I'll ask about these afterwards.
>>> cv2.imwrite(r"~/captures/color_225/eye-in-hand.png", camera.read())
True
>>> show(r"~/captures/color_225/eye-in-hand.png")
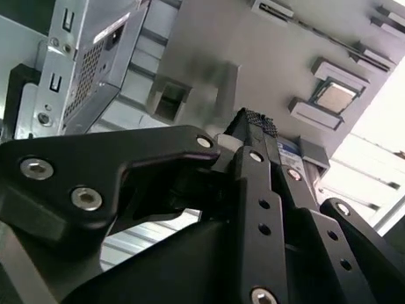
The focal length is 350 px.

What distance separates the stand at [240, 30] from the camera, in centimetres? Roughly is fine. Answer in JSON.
{"answer_cm": 33}
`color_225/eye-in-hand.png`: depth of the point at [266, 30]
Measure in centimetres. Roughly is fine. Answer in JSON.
{"answer_cm": 33}
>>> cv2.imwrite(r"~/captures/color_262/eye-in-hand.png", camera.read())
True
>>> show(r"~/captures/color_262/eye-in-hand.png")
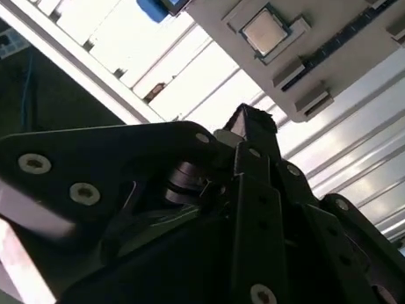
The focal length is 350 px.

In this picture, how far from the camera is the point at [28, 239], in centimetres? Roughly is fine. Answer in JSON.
{"answer_cm": 7}
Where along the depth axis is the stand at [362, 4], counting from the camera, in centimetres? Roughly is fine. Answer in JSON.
{"answer_cm": 30}
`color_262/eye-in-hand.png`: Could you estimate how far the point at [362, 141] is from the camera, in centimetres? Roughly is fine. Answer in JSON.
{"answer_cm": 39}
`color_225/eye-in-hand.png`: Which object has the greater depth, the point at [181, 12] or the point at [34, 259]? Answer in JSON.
{"answer": "point at [181, 12]"}
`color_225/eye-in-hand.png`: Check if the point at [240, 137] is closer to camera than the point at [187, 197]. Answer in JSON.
{"answer": false}
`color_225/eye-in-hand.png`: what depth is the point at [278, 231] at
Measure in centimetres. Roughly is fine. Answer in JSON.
{"answer_cm": 8}
